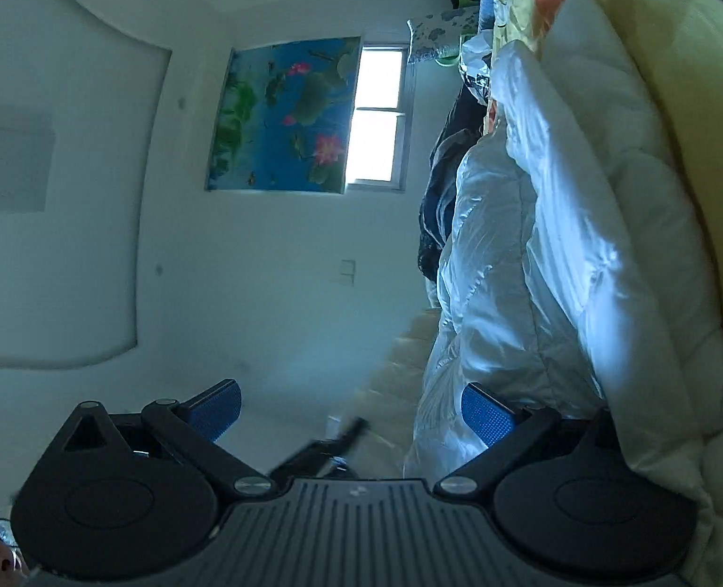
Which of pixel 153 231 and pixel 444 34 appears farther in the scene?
pixel 153 231

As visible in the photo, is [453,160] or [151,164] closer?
[453,160]

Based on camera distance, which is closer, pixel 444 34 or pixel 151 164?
pixel 444 34

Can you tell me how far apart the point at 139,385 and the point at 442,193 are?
9.170 ft

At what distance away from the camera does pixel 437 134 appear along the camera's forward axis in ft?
6.742

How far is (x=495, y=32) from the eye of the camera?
0.394 m

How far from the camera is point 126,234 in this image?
2.137m

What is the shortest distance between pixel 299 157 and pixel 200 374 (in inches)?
74.41

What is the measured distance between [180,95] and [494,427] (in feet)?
10.098

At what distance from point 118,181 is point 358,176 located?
1730 mm

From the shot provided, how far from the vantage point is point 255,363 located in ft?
8.316

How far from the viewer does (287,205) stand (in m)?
2.334

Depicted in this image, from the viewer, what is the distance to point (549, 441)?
0.073m

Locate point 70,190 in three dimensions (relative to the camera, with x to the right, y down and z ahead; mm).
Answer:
(-1885, -685, 1629)

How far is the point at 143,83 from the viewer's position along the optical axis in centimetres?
189.1

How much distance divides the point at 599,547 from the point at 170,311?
307.8 centimetres

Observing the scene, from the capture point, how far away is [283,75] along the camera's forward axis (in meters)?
2.198

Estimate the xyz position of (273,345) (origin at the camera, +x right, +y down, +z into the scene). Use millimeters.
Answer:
(-644, 379, 2488)

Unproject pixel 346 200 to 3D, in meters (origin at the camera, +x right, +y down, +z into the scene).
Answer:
(-0.099, -0.607, 2.245)

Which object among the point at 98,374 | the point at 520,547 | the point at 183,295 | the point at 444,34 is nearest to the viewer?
the point at 520,547

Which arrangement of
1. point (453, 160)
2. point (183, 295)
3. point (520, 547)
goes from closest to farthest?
point (520, 547) < point (453, 160) < point (183, 295)

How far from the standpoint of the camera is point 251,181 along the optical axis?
2.366m

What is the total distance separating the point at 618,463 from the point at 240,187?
104.43 inches
